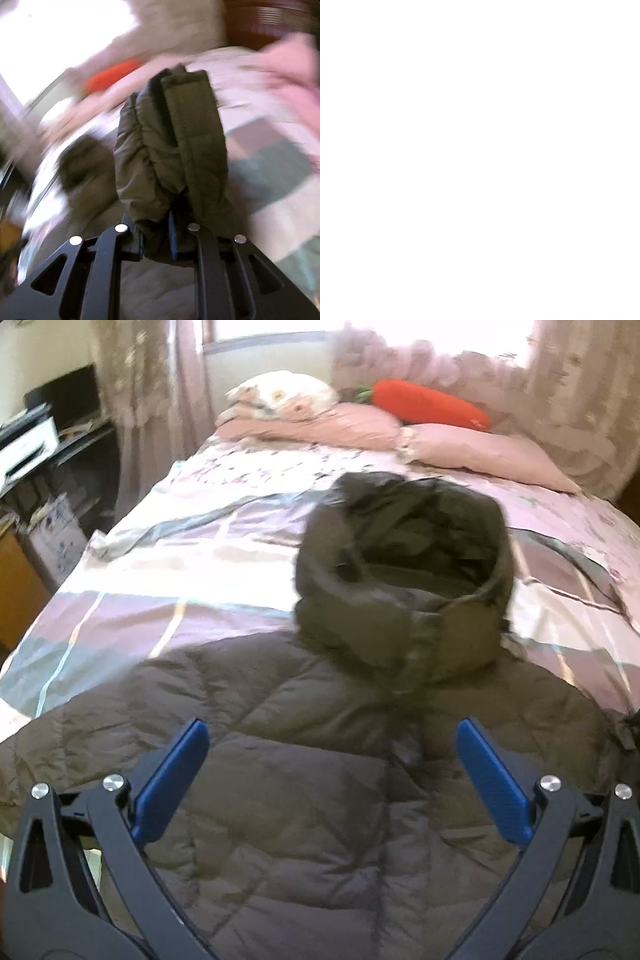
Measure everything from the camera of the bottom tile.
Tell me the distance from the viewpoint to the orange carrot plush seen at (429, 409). 801 millimetres.
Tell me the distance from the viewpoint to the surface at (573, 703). 298 millimetres.
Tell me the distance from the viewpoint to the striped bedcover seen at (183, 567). 474 millimetres.
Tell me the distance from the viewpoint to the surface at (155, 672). 327 millimetres.
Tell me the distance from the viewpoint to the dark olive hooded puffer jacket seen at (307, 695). 320 millimetres.
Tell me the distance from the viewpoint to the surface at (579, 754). 260 millimetres.
